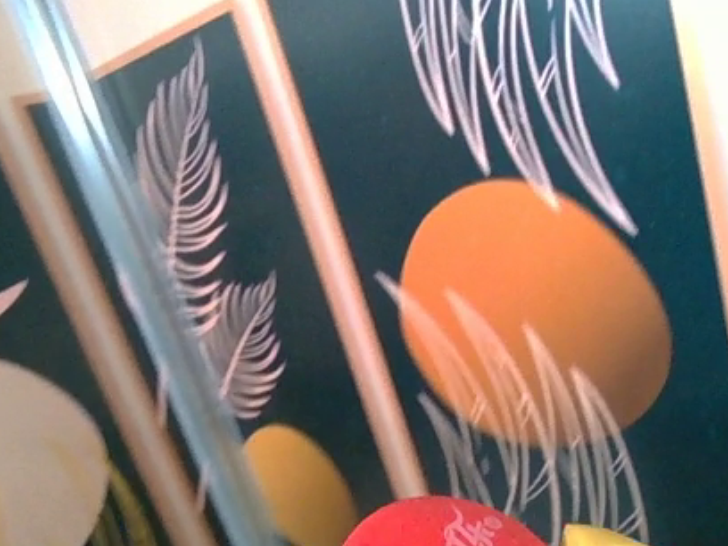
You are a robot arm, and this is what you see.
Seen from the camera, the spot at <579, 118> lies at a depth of 47 centimetres.
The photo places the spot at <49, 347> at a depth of 73 centimetres.
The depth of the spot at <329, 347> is 69 centimetres.
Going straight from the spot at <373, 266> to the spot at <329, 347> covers 11 centimetres.
